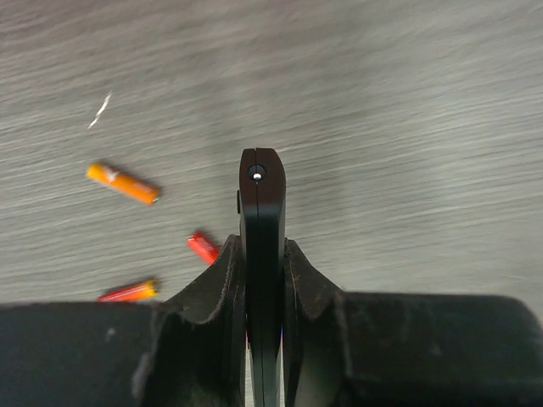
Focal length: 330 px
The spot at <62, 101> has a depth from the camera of 19.5 centimeters.
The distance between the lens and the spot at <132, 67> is 18.5 centimeters.
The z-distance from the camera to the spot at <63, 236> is 22.0 centimeters.
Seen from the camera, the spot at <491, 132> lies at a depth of 17.5 centimeters.
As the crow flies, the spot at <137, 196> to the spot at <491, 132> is 20.1 centimeters.
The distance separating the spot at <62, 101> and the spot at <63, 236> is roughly 8.8 centimeters.
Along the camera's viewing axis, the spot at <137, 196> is 19.7 centimeters out.
